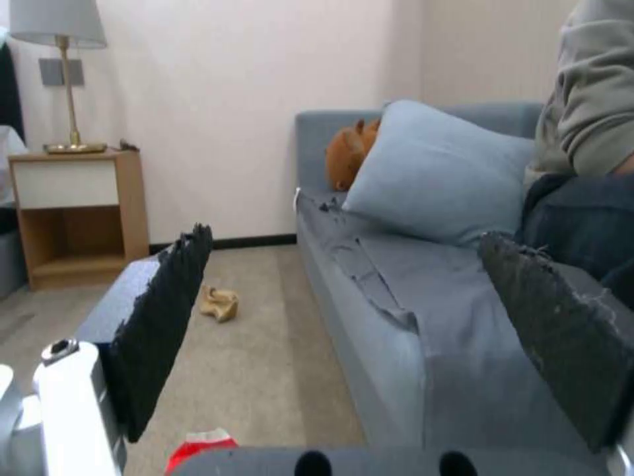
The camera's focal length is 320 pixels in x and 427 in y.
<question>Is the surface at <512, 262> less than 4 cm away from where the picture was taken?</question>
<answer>no</answer>
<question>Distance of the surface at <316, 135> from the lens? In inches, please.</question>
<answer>About 67 in.</answer>
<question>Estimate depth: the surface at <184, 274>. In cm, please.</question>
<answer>Approximately 9 cm.</answer>
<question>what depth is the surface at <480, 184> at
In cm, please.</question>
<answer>The surface at <480, 184> sits about 80 cm away.</answer>
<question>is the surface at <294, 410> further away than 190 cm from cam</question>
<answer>no</answer>
